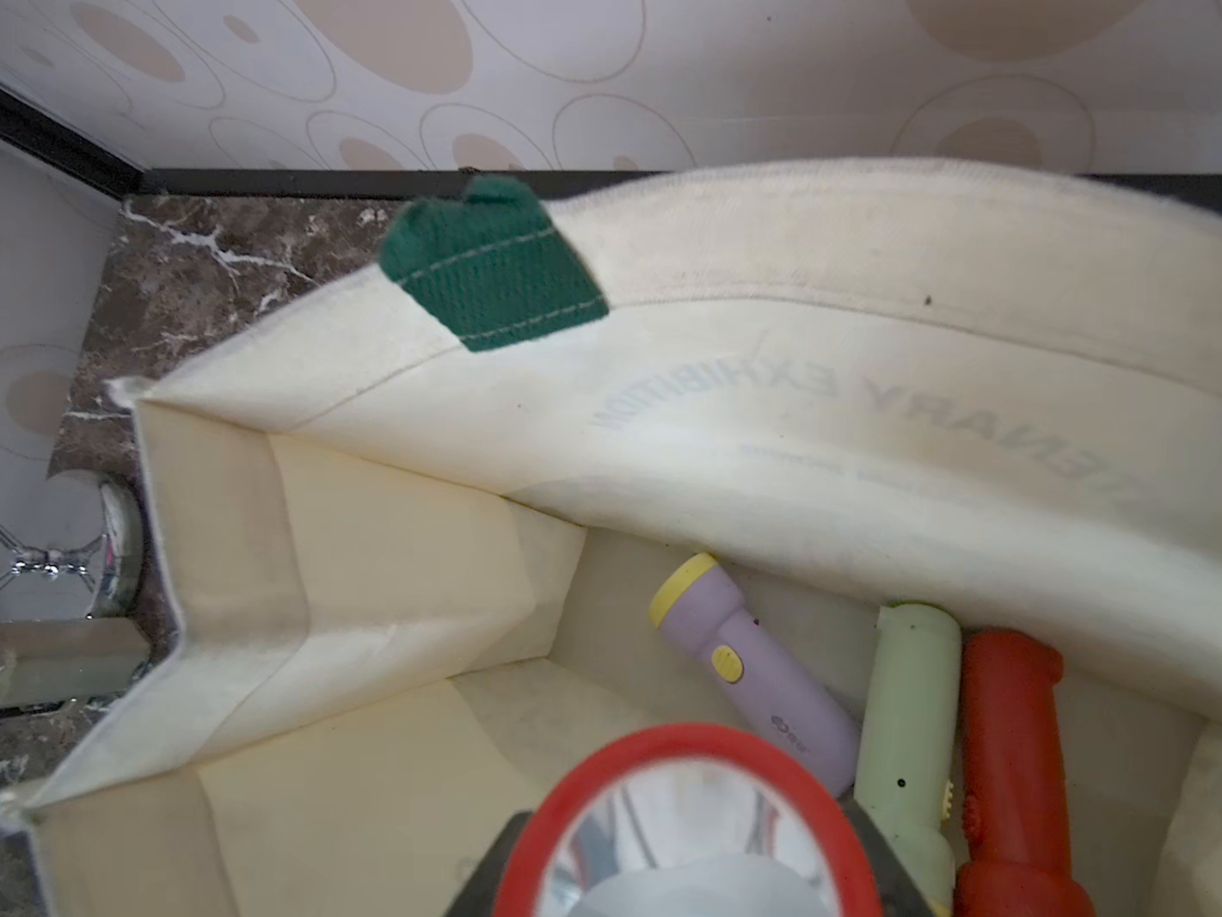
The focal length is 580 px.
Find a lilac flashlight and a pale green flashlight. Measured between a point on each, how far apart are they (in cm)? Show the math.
Lilac flashlight: at (752, 665), depth ≈ 26.4 cm
Pale green flashlight: at (909, 715), depth ≈ 23.7 cm
Gap in the image plane ≈ 6.3 cm
Depth gap = 26.4 - 23.7 = 2.7 cm
Total distance = √(gap in the image plane² + depth gap²) = √(6.3² + 2.7²) = 6.9 cm
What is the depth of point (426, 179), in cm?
44.1
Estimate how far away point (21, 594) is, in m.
0.47
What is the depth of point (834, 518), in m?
0.21
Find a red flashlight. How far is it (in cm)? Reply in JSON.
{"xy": [1016, 822], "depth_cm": 21.5}
